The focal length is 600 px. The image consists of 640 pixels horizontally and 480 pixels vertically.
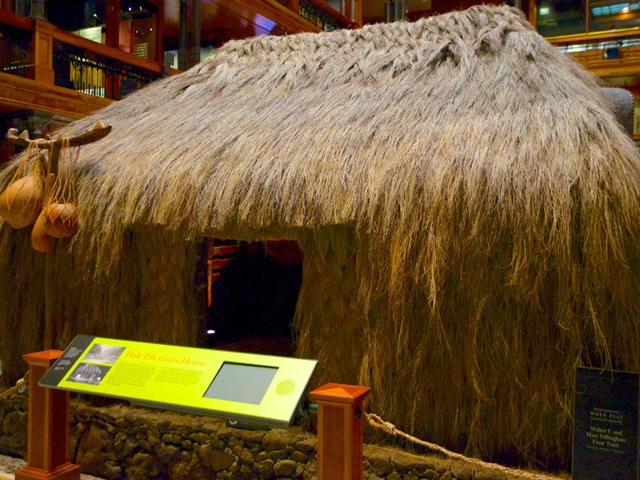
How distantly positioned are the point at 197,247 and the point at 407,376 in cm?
161

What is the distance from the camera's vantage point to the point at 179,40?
1084cm

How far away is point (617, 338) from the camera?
2.82m

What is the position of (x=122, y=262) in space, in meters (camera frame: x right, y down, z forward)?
(-1.26, 0.15, 3.80)

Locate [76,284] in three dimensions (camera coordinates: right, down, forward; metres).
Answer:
(-1.58, 0.29, 3.88)

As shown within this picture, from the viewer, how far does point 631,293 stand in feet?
9.25

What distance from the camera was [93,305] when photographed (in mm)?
3876

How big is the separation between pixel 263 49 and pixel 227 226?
267 cm

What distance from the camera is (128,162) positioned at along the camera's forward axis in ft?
13.0

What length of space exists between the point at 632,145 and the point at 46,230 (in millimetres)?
3403

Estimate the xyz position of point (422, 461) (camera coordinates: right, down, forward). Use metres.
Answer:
(0.50, 1.08, 2.95)

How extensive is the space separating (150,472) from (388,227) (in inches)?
80.5

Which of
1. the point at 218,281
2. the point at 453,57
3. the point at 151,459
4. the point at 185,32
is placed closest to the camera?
the point at 151,459

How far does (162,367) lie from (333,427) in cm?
91

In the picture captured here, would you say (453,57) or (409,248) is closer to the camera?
(409,248)

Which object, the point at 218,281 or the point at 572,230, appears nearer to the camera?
the point at 572,230

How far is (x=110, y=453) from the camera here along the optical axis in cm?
366

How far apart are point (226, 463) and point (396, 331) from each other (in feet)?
4.03

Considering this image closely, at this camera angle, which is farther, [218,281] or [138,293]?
[218,281]

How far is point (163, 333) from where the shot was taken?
3.75 m

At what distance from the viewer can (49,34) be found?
8251 mm

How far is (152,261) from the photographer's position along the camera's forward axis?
378 cm

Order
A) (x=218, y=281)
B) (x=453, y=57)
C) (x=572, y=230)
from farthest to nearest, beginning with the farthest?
(x=218, y=281) → (x=453, y=57) → (x=572, y=230)
